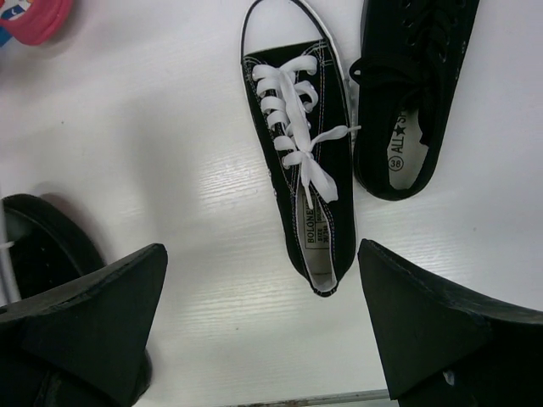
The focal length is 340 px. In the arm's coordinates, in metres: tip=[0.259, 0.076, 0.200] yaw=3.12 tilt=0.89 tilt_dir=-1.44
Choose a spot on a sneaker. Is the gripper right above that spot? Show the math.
Sneaker: pixel (30, 20)
Spot straight below the gripper: (295, 231)
Gap right in the picture: about -0.246 m
Gap up in the picture: about 0.197 m
Picture right, in the arm's axes = (cos(yaw), sin(yaw)) = (cos(3.12), sin(3.12)) = (-1.000, 0.022)
Picture up, in the arm's axes = (-sin(yaw), cos(yaw)) = (-0.022, -1.000)
Move = gap right * picture right + gap up * picture up = -0.246 * (-1.000, 0.022) + 0.197 * (-0.022, -1.000) = (0.242, -0.202) m
Goal = tip + move = (0.259, 0.076) + (0.242, -0.202) = (0.501, -0.126) m
Distance to move = sqrt(0.242^2 + (-0.202)^2) = 0.315 m
Lined up (within 0.02 m)? 0.315 >= 0.02, so no
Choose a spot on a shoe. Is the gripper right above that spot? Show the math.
Shoe: pixel (416, 40)
Spot straight below the gripper: (295, 231)
Gap right in the picture: about 0.091 m
Gap up in the picture: about 0.137 m
Picture right, in the arm's axes = (cos(yaw), sin(yaw)) = (cos(3.12), sin(3.12)) = (-1.000, 0.022)
Picture up, in the arm's axes = (-sin(yaw), cos(yaw)) = (-0.022, -1.000)
Move = gap right * picture right + gap up * picture up = 0.091 * (-1.000, 0.022) + 0.137 * (-0.022, -1.000) = (-0.094, -0.135) m
Goal = tip + move = (0.259, 0.076) + (-0.094, -0.135) = (0.165, -0.059) m
Distance to move = sqrt((-0.094)^2 + (-0.135)^2) = 0.165 m
Lined up (within 0.02 m)? 0.165 >= 0.02, so no
